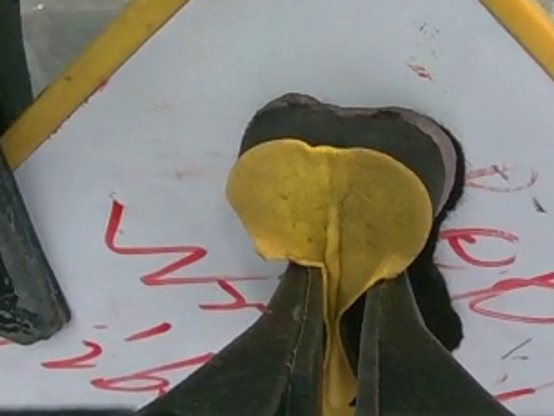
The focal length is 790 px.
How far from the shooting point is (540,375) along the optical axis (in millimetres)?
179

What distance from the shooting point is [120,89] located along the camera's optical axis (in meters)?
0.140

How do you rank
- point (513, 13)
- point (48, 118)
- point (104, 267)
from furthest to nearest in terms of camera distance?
point (104, 267)
point (48, 118)
point (513, 13)

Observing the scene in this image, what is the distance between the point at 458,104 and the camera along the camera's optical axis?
133mm

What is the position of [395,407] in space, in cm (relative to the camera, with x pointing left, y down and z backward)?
(-1.2, 2.0, -7.8)

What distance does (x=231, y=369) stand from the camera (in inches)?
3.58

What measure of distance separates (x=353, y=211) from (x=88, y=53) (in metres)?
0.052

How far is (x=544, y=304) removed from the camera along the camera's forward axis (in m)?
0.164

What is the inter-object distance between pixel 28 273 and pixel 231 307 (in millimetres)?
42

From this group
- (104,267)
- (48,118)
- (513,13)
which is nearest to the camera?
(513,13)

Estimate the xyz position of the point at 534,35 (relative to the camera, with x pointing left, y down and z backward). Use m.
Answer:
(-0.042, -0.028, -0.124)

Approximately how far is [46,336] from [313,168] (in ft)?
0.298

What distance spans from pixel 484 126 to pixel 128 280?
0.084 metres

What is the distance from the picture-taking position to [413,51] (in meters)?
0.128

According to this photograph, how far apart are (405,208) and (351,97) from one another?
2.3 centimetres

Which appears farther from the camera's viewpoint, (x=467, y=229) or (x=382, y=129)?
(x=467, y=229)

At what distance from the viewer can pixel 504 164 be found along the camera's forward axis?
0.140m

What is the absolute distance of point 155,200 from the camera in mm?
158

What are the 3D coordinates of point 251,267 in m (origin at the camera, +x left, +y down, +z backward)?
(0.005, 0.012, -0.169)

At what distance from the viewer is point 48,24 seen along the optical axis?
0.952 ft

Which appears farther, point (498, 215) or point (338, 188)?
point (498, 215)

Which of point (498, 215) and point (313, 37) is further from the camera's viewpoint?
point (498, 215)

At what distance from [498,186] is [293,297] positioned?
5.0 centimetres
